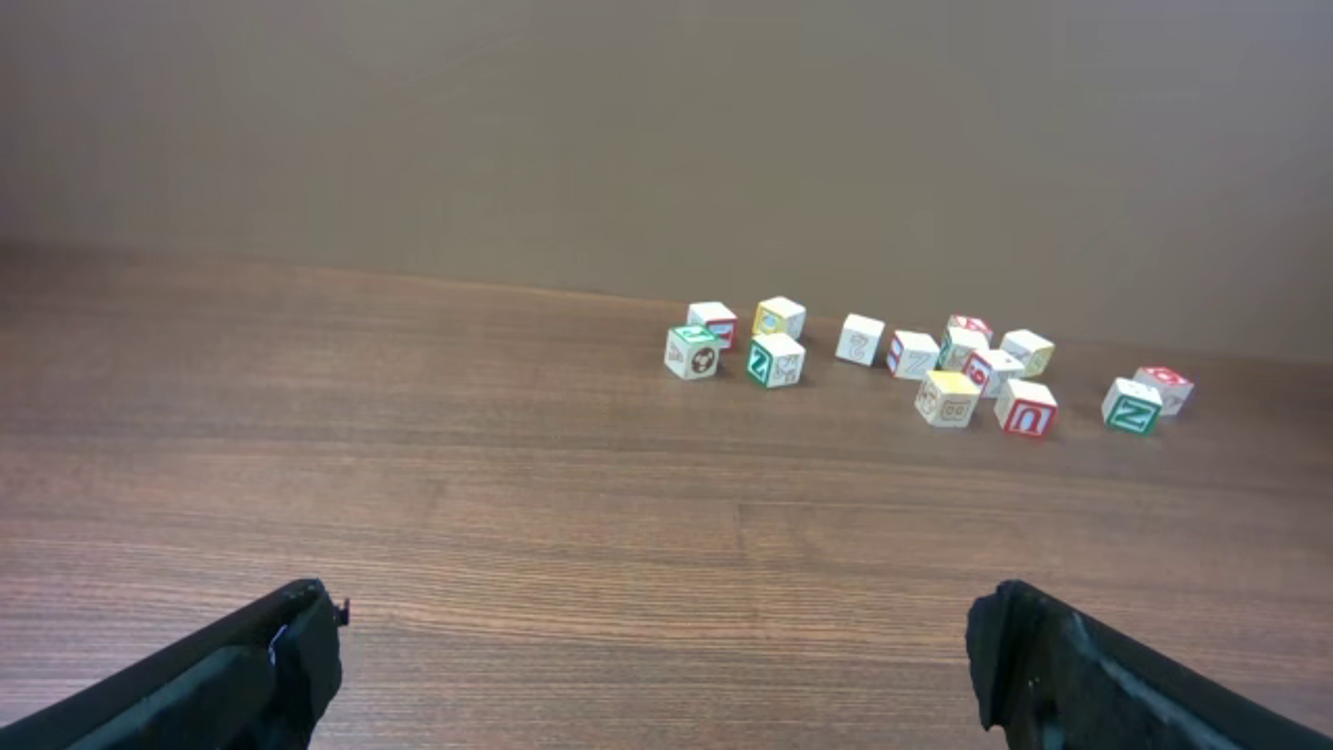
[request] To correct an aim that landed on the baseball cube located at x=692, y=342 when the pale cube located at x=946, y=396 was the target, which way in the image should it move, left or right? Format: JSON
[reply] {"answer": "right"}
[request] If the picture were mirrored vertically, on which side of the pale cube located at x=946, y=396 would the baseball cube located at x=692, y=342 show up, left or right? Format: JSON
[reply] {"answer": "left"}
